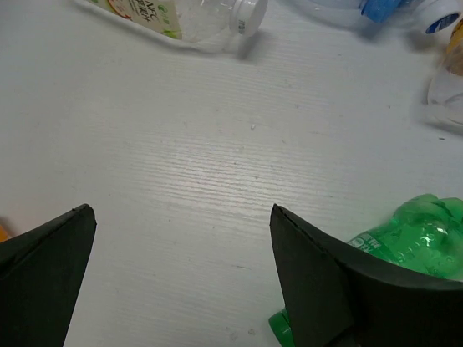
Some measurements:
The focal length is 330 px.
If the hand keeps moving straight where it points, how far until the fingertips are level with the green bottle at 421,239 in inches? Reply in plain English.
Approximately 1 inch.
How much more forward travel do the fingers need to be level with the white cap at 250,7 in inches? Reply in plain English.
About 8 inches along the axis.
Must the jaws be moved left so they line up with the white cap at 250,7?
Nope
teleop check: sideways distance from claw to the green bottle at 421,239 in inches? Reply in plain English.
Probably 6 inches right.
